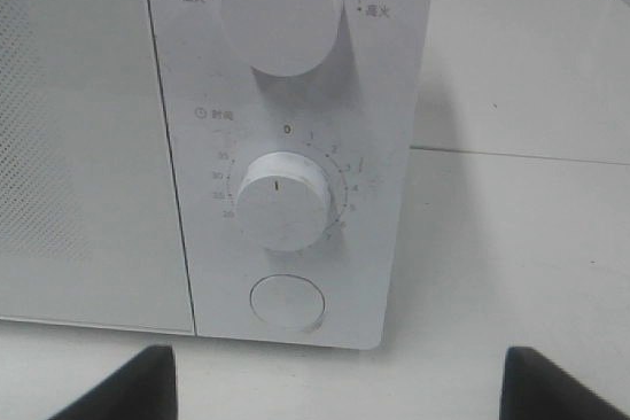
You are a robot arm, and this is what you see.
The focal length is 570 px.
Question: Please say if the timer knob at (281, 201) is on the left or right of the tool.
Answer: left

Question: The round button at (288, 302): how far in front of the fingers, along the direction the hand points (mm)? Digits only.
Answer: 143

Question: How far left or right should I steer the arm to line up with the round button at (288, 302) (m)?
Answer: 0.022 to the left

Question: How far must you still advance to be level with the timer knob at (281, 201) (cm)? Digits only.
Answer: 10.6

